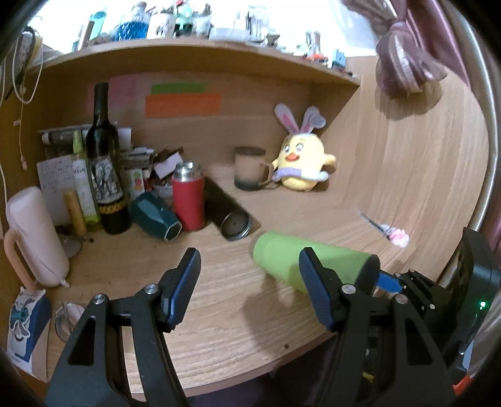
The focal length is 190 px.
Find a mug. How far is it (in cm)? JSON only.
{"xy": [250, 169], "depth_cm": 52.9}
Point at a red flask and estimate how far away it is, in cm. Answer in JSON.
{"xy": [188, 197], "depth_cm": 33.2}
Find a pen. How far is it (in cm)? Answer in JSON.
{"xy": [385, 232], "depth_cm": 39.3}
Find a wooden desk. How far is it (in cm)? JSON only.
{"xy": [219, 301], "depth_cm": 23.2}
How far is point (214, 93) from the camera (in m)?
0.470
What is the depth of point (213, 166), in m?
0.574
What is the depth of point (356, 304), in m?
0.063
